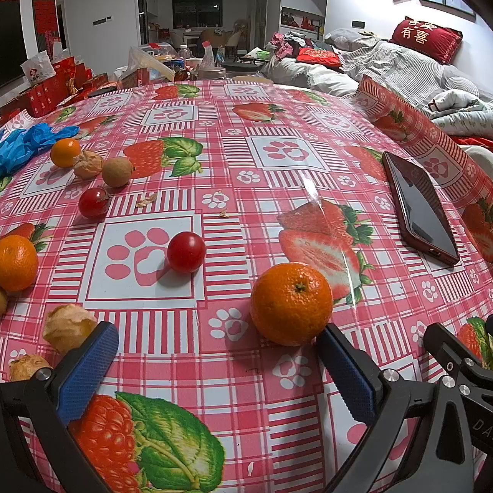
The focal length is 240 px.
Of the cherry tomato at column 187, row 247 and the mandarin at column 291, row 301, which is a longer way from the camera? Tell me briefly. The cherry tomato, I'd say.
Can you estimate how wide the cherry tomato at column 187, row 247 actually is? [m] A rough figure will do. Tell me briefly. 0.02 metres, roughly.
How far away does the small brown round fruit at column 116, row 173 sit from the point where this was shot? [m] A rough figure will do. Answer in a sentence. The camera is 0.17 metres from the small brown round fruit at column 116, row 173.
